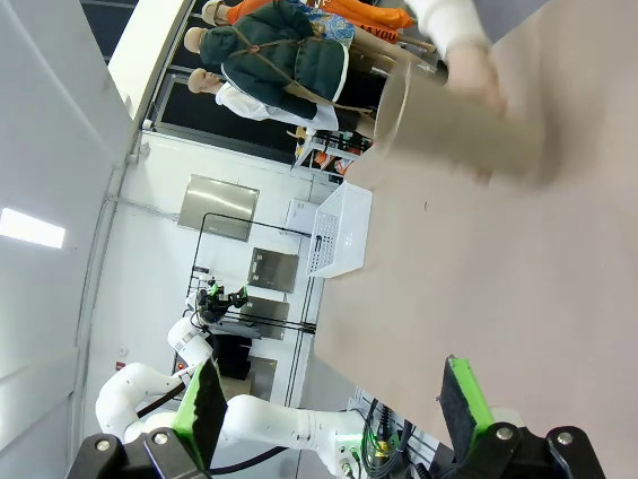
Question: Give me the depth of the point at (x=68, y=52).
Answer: ~207.0 cm

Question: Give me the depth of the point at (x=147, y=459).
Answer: ~8.9 cm

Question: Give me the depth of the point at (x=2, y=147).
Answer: ~167.4 cm

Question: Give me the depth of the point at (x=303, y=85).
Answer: ~202.5 cm

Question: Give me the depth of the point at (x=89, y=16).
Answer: ~390.5 cm

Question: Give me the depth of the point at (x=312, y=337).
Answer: ~422.4 cm

